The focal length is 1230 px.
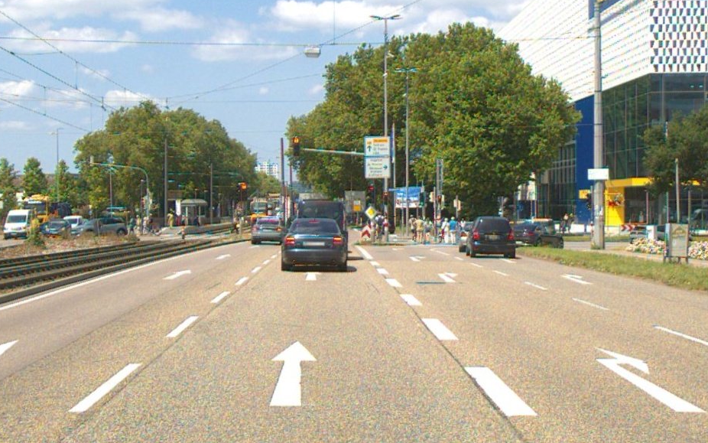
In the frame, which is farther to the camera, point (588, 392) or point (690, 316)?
point (690, 316)

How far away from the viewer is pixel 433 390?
35.1ft

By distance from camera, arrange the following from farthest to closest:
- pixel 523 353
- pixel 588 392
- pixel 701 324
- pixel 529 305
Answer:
pixel 529 305 → pixel 701 324 → pixel 523 353 → pixel 588 392

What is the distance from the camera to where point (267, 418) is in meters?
9.31

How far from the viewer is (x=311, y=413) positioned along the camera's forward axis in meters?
9.41

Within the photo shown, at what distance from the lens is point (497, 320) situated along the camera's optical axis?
1827 centimetres

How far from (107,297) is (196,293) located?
6.29 feet

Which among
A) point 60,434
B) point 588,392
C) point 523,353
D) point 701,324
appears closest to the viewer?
point 60,434

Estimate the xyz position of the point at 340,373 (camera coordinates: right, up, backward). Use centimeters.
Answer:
(-13, -140, -1190)

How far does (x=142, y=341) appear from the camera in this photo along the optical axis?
1470cm

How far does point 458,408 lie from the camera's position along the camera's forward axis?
9.74 meters

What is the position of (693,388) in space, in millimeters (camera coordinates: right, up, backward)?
(3034, -1423, -11066)

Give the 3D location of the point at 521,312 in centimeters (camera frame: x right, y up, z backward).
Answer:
(267, -139, -1968)

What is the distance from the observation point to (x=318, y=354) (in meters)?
13.5

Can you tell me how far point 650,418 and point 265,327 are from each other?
26.2ft

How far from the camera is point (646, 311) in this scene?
67.4ft

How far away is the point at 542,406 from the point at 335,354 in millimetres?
3962

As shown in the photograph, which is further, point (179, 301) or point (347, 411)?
point (179, 301)

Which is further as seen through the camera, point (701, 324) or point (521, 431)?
point (701, 324)

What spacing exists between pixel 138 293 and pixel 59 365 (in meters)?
11.6

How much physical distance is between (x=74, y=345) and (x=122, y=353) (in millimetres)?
1080

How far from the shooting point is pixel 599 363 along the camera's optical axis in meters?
12.9

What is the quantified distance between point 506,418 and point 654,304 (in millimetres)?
13832
